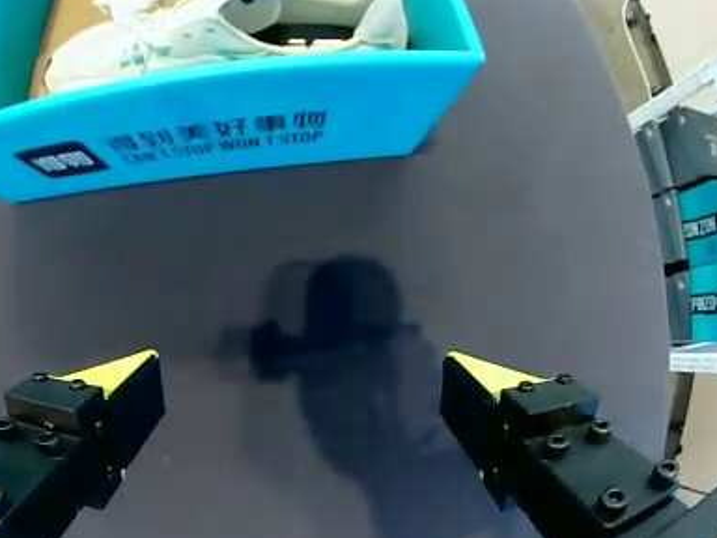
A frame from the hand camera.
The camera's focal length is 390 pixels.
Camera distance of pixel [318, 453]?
11 in

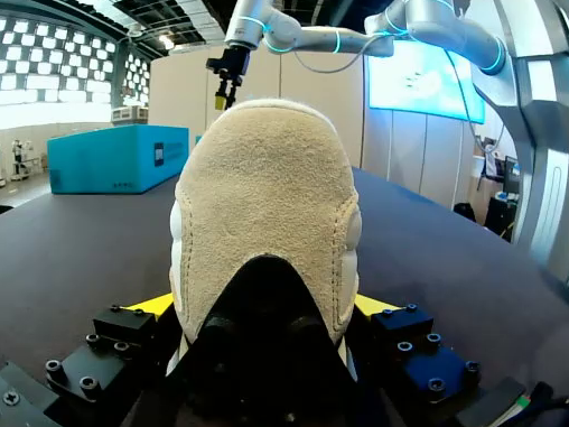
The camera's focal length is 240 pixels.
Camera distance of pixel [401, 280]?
7 in

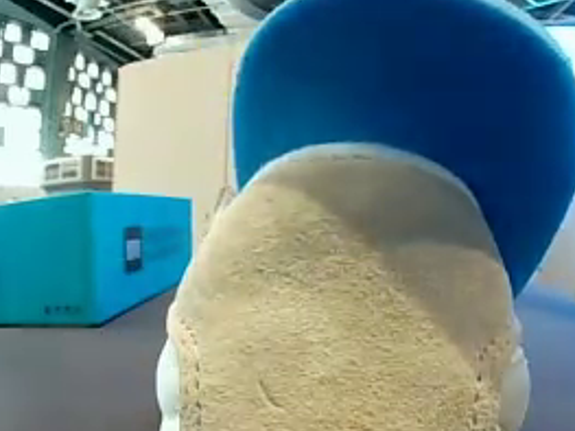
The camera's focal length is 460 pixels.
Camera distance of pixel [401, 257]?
3 in

